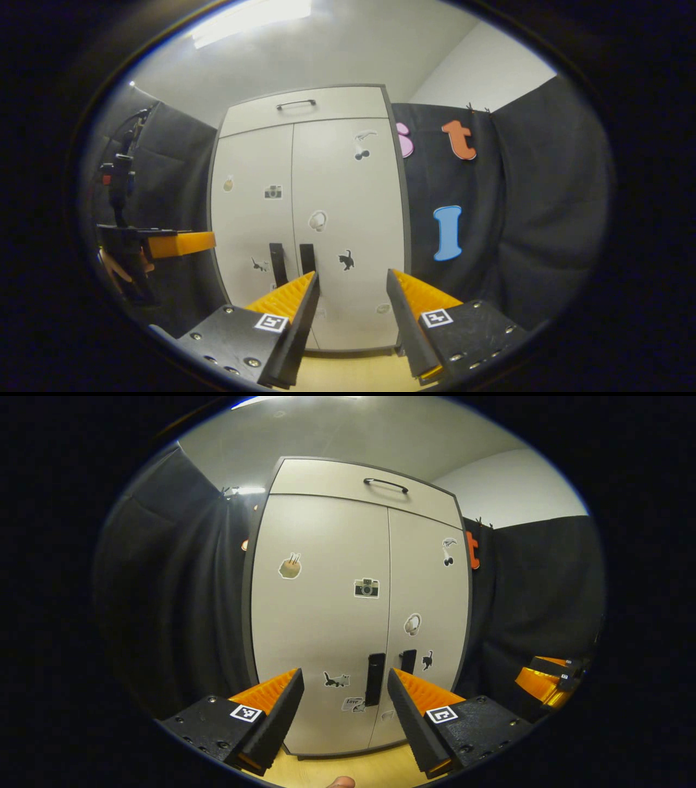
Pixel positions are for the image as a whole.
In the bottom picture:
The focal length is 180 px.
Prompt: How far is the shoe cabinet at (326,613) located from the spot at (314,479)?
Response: 32.1 cm

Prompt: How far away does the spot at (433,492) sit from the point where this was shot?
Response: 37.8 cm

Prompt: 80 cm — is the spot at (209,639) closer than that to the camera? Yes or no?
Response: yes

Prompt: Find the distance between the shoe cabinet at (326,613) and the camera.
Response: 29.5 cm

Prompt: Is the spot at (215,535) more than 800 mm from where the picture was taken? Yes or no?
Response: no

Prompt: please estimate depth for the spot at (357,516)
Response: 31.5 cm

